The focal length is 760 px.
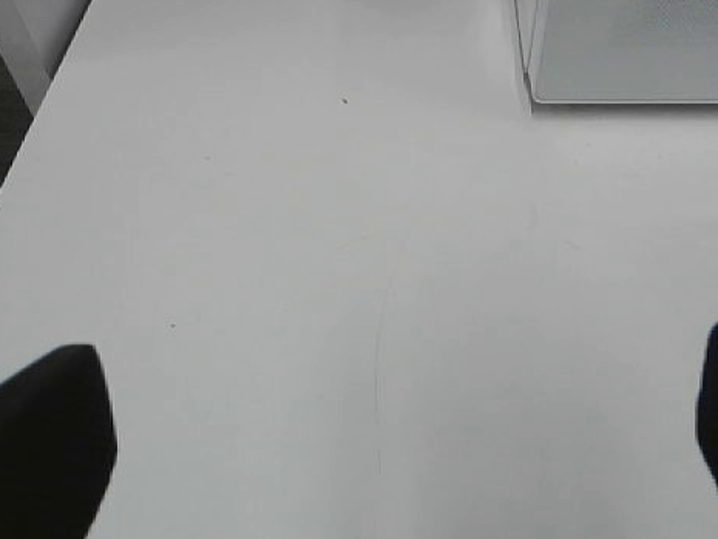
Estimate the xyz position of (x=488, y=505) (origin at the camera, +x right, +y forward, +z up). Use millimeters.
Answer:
(62, 363, -112)

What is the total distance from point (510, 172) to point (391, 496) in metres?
0.226

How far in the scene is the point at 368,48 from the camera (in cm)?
57.2

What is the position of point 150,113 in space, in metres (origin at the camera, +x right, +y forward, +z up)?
(-0.145, 0.540, 0.109)

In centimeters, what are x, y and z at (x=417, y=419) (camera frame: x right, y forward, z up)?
(3.0, 39.1, -7.6)

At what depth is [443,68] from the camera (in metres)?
0.555

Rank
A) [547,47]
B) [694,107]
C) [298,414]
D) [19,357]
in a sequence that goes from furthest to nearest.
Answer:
[694,107]
[547,47]
[19,357]
[298,414]

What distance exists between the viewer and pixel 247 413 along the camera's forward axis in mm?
399

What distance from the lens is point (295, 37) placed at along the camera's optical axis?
1.916 feet

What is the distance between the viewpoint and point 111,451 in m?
0.128

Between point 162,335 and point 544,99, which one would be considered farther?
point 544,99

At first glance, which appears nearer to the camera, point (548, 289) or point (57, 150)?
point (548, 289)

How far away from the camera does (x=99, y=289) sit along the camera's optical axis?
452mm

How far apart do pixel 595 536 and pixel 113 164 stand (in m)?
0.368

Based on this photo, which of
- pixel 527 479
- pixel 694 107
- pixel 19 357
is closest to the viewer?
pixel 527 479

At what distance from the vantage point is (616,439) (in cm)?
37.8

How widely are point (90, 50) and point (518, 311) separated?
38.1 cm

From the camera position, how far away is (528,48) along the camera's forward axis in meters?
0.515

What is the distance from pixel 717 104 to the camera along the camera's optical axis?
1.689ft

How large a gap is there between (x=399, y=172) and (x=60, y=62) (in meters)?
0.289

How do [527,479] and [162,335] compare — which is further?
[162,335]

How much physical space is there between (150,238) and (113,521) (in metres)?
0.170

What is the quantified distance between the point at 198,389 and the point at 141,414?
30 mm
